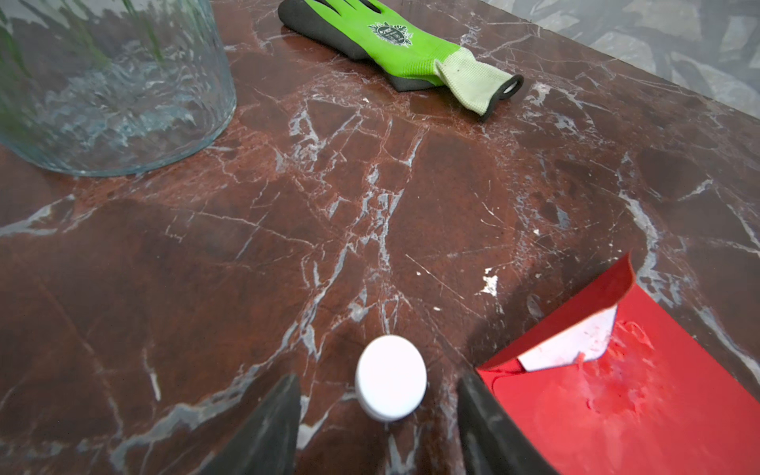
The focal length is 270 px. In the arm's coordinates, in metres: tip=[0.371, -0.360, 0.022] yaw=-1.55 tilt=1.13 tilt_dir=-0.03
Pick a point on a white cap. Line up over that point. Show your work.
White cap: pixel (391, 382)
Going straight down, the gripper lands at: (378, 386)
Gap right in the image ≈ 0.003 m
Gap up in the image ≈ 0.000 m
Image right, in the arm's axes = (cos(yaw), sin(yaw)) = (cos(-1.55), sin(-1.55)) = (0.021, -1.000)
Image up, in the arm's axes = (-sin(yaw), cos(yaw)) = (1.000, 0.021)
Move = gap right · image right + gap up · image up = 0.003 · (0.021, -1.000) + 0.000 · (1.000, 0.021) = (0.000, -0.003) m
Goal = tip + move = (0.371, -0.360) + (0.000, -0.003) = (0.371, -0.363) m
Length of the move = √(0.000² + (-0.003)²) = 0.003 m
Lined up before moving (within 0.02 m)? 0.003 < 0.02, so yes
